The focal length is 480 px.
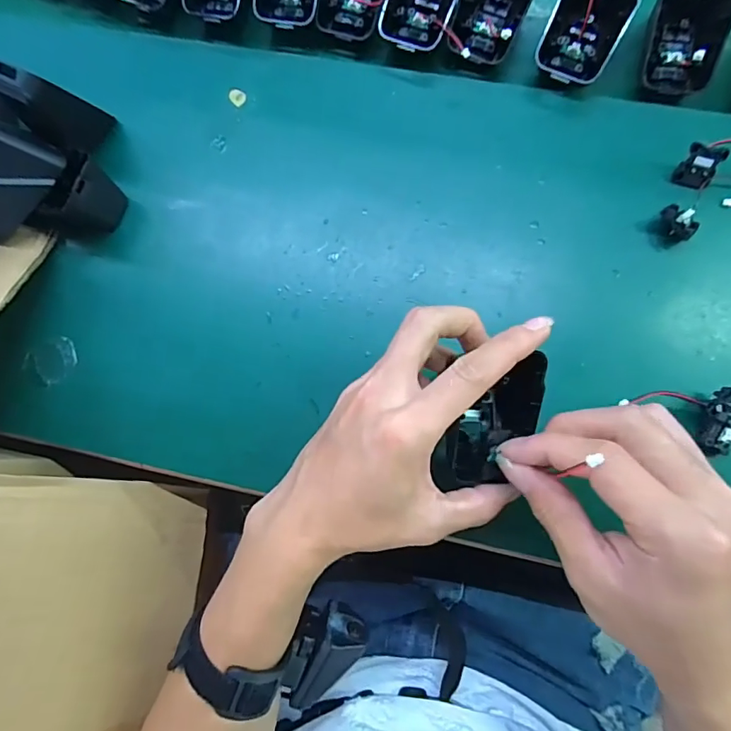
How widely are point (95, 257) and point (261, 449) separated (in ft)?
0.580

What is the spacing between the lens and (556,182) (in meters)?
0.324

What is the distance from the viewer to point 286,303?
32.0 centimetres

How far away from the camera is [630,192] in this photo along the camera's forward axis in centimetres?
31.9

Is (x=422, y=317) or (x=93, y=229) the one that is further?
(x=93, y=229)

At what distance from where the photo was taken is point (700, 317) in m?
0.310

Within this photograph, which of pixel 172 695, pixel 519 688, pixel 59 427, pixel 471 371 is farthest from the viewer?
pixel 519 688

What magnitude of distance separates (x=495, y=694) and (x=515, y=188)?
0.357m

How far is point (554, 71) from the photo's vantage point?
1.079ft

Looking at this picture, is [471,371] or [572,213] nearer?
[471,371]

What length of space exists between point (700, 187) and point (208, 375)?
0.335 metres

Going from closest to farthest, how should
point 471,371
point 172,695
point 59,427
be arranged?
point 471,371 < point 172,695 < point 59,427

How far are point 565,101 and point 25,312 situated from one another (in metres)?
0.390

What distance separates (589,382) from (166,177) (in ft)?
1.024

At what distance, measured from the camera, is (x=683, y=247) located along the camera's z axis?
31.4 cm

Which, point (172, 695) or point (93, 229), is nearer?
point (172, 695)

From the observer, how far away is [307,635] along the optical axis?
29.0 centimetres

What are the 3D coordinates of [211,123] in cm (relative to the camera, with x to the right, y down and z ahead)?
(-10.9, -17.0, 34.0)

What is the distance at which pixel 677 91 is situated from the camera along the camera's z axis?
329mm

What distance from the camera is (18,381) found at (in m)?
0.322

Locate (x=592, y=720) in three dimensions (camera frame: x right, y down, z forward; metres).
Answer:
(0.173, 0.273, 0.373)

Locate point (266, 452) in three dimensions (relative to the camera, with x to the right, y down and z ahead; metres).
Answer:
(-0.066, 0.058, 0.318)

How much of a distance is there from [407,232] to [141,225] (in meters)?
0.183
